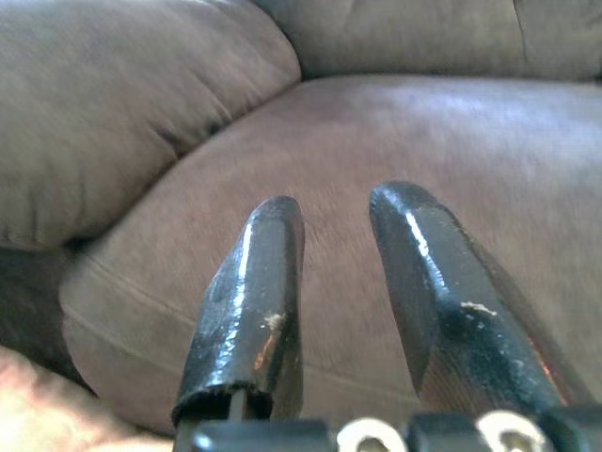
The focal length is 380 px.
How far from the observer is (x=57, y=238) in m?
0.249

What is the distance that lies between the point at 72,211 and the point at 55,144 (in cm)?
4.3

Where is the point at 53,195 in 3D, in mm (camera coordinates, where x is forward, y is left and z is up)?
(238, 155, 14)

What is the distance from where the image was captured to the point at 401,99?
1.305 feet

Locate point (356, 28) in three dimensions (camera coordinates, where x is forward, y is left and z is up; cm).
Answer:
(57.4, -8.8, 28.8)

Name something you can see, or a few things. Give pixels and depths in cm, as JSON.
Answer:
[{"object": "sofa seat cushion", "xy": [451, 131], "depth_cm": 31.9}]

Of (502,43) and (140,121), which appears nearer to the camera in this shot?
(140,121)

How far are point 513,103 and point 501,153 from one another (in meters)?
0.124

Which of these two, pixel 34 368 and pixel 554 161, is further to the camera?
pixel 34 368

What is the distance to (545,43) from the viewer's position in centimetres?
53.1

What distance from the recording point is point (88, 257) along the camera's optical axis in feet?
0.890

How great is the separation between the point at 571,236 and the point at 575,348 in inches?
2.62

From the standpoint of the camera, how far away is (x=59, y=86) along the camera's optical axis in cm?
25.7

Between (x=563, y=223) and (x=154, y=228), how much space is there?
0.271 metres

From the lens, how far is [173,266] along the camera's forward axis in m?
0.255

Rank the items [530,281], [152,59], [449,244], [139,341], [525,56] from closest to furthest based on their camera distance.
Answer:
[449,244] < [530,281] < [139,341] < [152,59] < [525,56]

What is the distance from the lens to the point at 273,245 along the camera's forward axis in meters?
0.067

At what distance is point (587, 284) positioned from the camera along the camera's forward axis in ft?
0.678
